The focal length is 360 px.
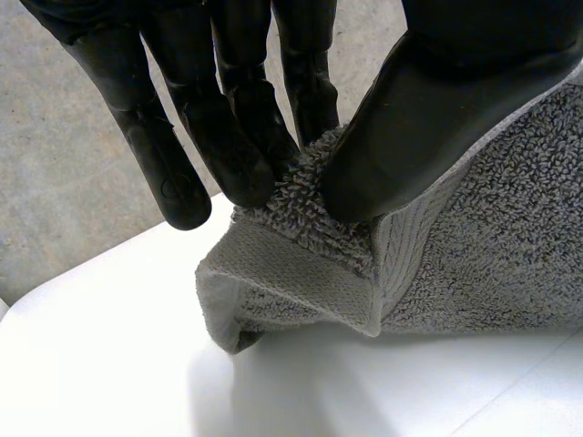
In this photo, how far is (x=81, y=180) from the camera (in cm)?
55.9

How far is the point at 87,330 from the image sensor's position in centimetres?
39.2

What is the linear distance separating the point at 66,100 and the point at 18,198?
0.537 feet

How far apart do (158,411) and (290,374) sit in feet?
0.339

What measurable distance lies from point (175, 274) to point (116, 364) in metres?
0.129

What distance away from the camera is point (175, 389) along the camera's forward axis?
0.269 meters

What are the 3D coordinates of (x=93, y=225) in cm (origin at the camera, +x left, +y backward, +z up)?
(32.7, -58.3, -0.6)

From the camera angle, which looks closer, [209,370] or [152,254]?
[209,370]

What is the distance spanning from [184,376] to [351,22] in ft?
2.119

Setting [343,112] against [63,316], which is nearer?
[63,316]

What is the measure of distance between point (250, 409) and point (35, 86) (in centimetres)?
53.6

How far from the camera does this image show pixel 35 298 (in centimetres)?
53.6

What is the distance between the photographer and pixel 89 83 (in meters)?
0.526

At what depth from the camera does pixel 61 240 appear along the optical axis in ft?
1.875

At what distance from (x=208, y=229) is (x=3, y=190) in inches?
12.25

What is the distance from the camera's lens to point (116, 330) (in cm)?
37.0

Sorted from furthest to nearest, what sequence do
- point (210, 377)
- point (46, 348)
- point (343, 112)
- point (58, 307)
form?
point (343, 112) > point (58, 307) > point (46, 348) > point (210, 377)

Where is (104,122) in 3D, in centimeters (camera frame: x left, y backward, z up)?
(29.0, -54.8, 15.3)

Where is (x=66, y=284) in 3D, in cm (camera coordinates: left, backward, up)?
(34.1, -53.4, -9.5)

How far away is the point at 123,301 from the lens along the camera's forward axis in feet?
1.374

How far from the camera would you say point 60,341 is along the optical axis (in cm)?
39.4

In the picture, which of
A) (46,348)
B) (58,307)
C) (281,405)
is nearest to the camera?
(281,405)

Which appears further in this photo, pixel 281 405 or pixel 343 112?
pixel 343 112
